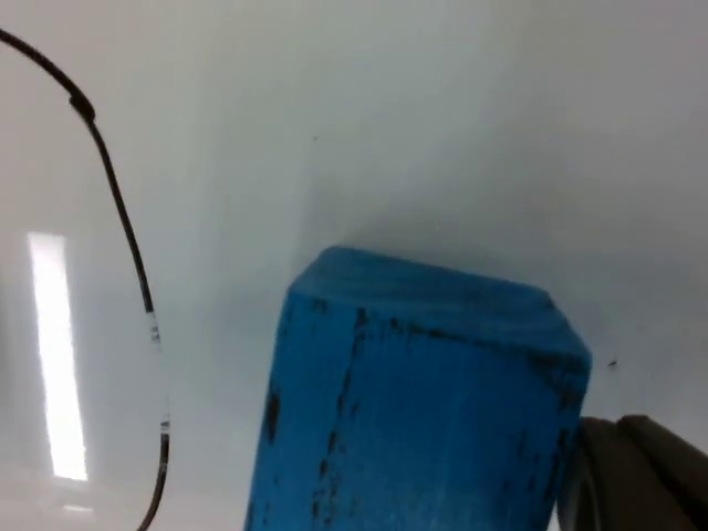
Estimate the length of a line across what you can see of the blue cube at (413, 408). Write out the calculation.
Real span ≈ 4.7 cm
Opposite edges: (269, 384), (574, 435)
Apparent span = √((574 − 269)² + (435 − 384)²) = 309 px
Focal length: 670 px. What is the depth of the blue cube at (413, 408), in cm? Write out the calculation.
Depth = focal length × real span / apparent span = 670 × 4.7 / 309 = 10.2 cm
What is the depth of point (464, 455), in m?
0.104
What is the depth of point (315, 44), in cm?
14.5
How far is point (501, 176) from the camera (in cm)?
14.4
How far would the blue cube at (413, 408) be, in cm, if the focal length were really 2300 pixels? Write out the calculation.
Depth = focal length × real span / apparent span = 2300 × 4.7 / 309 = 35.0 cm
